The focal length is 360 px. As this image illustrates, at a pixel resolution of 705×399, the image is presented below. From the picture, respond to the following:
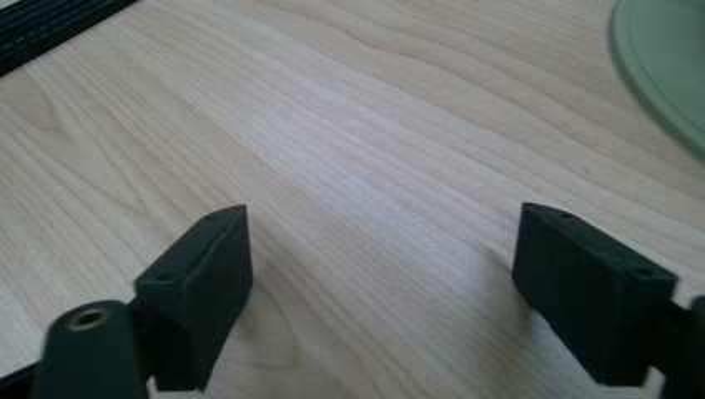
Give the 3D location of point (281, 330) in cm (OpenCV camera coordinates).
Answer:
(-1.9, 3.5, 9.5)

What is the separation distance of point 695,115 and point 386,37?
0.118 m

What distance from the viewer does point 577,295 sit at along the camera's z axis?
0.224ft

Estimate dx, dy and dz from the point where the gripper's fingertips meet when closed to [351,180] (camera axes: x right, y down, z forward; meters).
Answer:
(-0.009, -0.013, 0.006)

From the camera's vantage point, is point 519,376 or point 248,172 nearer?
point 519,376

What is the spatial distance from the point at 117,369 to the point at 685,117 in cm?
17.8

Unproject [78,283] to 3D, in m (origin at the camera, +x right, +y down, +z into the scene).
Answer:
(-0.077, 0.024, 0.101)

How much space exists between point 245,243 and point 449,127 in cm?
8.3

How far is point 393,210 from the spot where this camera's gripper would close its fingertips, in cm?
0.5

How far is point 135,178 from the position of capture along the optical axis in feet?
0.389

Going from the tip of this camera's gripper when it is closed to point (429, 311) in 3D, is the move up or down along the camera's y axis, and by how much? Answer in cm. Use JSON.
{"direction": "down", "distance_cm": 2.4}

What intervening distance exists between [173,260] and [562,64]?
0.158 m

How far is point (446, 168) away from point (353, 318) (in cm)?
5.8

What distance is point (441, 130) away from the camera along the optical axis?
12.9 cm

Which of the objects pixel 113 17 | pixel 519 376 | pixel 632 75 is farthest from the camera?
pixel 113 17

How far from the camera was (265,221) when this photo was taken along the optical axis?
0.364 ft

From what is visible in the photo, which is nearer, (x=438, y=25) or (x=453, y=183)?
(x=453, y=183)

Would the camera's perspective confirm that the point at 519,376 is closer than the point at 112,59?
Yes

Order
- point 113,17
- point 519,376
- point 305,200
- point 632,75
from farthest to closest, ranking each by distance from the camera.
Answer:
point 113,17
point 632,75
point 305,200
point 519,376

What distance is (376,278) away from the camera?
0.102m

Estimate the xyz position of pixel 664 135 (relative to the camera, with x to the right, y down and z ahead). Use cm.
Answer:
(11.1, -2.3, 12.7)

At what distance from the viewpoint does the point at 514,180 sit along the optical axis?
0.388ft

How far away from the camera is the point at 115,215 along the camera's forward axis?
0.368 ft

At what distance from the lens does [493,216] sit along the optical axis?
0.112m

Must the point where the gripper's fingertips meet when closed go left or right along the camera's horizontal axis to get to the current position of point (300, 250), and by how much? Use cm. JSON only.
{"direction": "left", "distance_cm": 2.4}

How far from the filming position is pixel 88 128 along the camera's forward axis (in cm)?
12.9
